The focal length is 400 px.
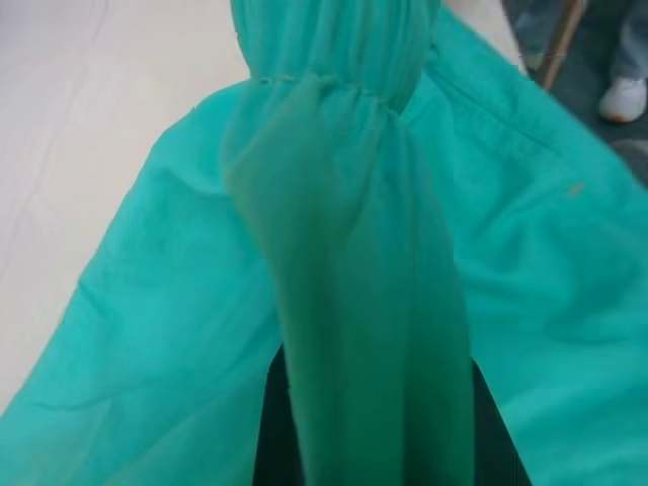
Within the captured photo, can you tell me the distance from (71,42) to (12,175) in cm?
16.4

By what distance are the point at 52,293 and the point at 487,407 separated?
26.3 cm

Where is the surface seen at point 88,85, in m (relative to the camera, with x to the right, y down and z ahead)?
(-0.204, -0.138, 0.341)

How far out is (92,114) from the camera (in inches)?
12.59

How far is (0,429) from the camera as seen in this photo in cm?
17.0

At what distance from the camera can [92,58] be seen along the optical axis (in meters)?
0.360

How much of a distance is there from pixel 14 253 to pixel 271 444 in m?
0.285

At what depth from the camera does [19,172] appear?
0.991ft

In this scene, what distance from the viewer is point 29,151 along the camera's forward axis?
312mm

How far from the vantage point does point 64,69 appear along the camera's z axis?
36.0 cm

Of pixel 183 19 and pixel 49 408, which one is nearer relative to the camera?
pixel 49 408

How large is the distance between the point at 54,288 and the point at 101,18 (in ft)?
0.972

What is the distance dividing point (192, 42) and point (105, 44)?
0.095m

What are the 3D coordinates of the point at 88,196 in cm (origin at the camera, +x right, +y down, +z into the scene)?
(-16.5, -3.4, 27.7)

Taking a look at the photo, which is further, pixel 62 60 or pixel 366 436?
pixel 62 60

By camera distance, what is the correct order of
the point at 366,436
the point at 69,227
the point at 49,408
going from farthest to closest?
the point at 69,227
the point at 49,408
the point at 366,436

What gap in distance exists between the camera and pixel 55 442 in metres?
0.163

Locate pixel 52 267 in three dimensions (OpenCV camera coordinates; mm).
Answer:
(-175, 15, 253)

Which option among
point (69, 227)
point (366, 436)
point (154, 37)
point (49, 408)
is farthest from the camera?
point (154, 37)

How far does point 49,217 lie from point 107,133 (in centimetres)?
7.8

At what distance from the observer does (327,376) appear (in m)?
0.085

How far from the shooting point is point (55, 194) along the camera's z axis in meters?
0.284

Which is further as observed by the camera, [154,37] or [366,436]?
[154,37]
